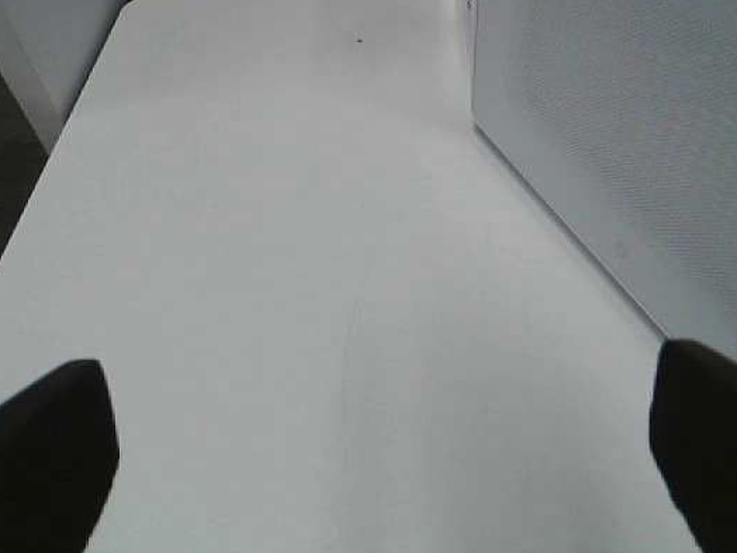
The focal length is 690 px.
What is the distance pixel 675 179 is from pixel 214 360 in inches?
11.05

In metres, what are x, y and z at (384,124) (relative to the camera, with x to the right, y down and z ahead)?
(0.013, -0.125, 0.563)

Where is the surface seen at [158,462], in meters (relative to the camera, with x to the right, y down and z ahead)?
(-0.115, 0.101, 0.390)

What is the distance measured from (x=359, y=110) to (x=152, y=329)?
0.829 feet

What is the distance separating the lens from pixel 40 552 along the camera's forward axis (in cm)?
10.1

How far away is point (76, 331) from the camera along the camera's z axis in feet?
1.485

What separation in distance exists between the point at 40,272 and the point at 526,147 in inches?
13.73

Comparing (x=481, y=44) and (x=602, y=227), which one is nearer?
(x=602, y=227)

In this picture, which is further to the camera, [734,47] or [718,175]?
[718,175]

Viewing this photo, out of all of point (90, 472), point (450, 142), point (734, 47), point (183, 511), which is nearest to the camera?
point (90, 472)

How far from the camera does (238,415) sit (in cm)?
40.4

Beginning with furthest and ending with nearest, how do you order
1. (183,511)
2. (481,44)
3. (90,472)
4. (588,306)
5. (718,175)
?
1. (481,44)
2. (588,306)
3. (183,511)
4. (718,175)
5. (90,472)

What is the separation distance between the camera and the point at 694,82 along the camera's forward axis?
311 millimetres

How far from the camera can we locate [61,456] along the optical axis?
0.106 m

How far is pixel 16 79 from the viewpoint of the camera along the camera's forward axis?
0.573 meters

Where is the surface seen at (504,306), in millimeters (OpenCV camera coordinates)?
(86, 19, 437)

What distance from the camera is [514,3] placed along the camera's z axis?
0.430m

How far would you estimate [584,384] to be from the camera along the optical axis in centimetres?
39.7

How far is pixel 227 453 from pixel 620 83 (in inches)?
11.43

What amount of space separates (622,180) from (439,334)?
14.0 cm

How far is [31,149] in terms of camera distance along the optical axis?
177.1 centimetres

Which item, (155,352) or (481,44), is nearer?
(155,352)

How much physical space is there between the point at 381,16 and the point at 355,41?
0.049 meters
